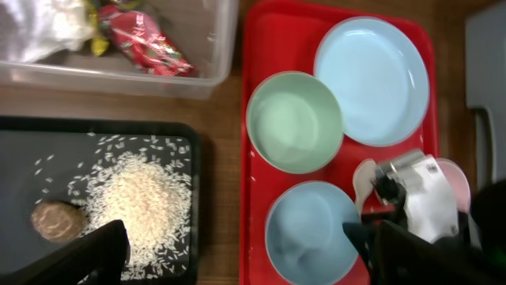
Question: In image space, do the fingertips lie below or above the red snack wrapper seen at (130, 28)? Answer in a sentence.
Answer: In the photo, the fingertips are below the red snack wrapper seen at (130, 28).

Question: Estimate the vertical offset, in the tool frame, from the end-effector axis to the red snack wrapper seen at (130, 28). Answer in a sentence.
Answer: The gripper's vertical error to the red snack wrapper seen at (130, 28), expressed in its own frame, is 6cm up.

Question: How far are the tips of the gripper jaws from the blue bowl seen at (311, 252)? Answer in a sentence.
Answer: The blue bowl seen at (311, 252) is located 27cm from the end effector's fingertips.

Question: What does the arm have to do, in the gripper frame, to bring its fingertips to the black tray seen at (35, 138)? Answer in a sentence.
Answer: The TCP reaches the black tray seen at (35, 138) after a tool-frame translation of 24cm to the left, 5cm down and 18cm forward.

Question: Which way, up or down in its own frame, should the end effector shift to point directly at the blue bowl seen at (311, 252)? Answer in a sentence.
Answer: In the gripper frame, pointing straight at the blue bowl seen at (311, 252) requires the gripper to move down.

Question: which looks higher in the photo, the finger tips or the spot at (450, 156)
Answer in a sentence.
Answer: The spot at (450, 156) is higher in the photo.

